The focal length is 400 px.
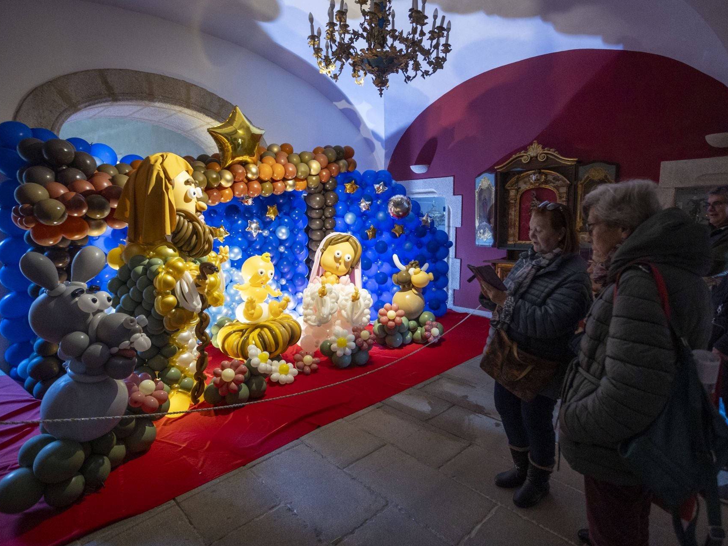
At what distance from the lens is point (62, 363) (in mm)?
3448

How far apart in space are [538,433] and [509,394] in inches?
9.4

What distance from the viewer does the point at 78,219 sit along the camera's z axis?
3.25m

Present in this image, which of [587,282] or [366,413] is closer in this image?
[587,282]

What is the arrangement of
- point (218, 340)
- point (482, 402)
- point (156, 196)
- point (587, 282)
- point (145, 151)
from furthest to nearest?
point (145, 151)
point (218, 340)
point (482, 402)
point (156, 196)
point (587, 282)

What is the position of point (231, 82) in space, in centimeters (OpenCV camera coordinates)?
(-195, -279, 584)

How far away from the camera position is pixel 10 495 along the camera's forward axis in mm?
2112

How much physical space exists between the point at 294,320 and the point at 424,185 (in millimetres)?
4186

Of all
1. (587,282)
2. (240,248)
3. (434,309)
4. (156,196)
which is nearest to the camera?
(587,282)

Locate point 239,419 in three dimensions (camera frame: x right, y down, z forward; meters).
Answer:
(-1.03, 1.21, 3.28)

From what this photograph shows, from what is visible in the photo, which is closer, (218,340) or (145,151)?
(218,340)

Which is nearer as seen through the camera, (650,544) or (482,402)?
(650,544)

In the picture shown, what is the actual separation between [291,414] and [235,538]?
126 centimetres

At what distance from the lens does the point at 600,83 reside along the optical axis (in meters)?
5.25

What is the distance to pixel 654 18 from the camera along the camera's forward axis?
4.22 m

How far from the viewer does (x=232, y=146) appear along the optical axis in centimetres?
403

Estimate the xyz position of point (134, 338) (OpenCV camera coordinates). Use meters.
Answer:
(-1.34, 0.38, 2.33)

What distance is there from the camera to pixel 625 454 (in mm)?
1235

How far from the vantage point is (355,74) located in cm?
420

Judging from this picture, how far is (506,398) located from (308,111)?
610 centimetres

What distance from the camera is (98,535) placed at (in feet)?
6.97

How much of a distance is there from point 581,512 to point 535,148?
4.93 m

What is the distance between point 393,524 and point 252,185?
11.2ft
